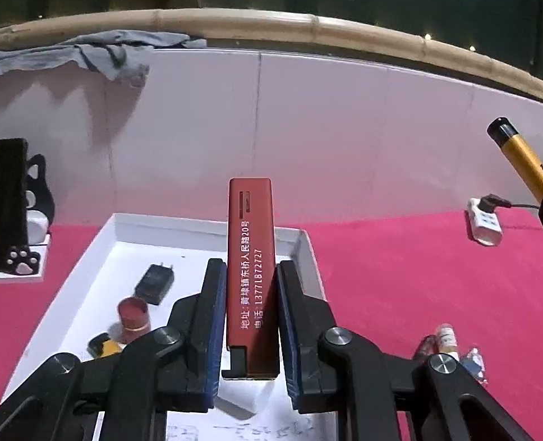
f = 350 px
Input: Tell me how far into the scene point (x=516, y=314) sits, measured from the camera.
Output: around 14.0 in
Input: Tell me how far into the scene point (x=355, y=144) sits, measured from the camera.
Output: around 18.6 in
Input: Tell me how far into the scene point (x=125, y=74) sits, measured from the camera.
Output: around 13.3 in
Input: Tell me how far into the scene point (x=153, y=278) sits, measured from the camera.
Output: around 13.7 in
Input: Tell me how far into the scene point (x=332, y=172) sits, measured from the camera.
Output: around 19.3 in
